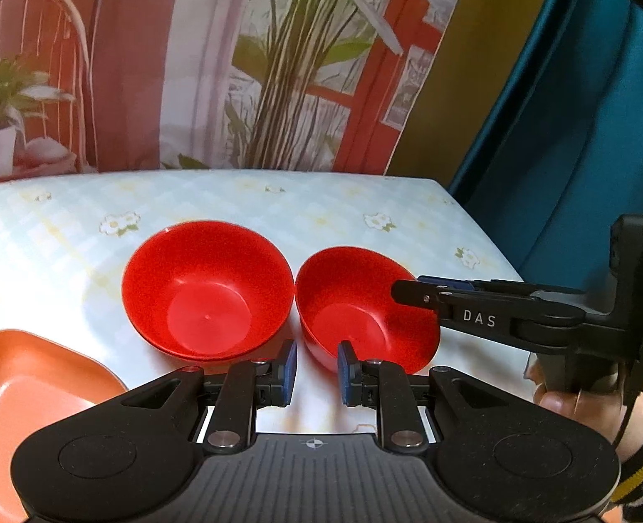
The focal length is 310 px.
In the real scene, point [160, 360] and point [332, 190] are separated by 13 inches, point to point.
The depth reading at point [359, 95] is 17 inches.
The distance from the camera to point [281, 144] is 19 inches.
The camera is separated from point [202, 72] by 14 inches.
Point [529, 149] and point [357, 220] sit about 14 inches from each other.
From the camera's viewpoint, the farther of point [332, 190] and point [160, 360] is point [332, 190].
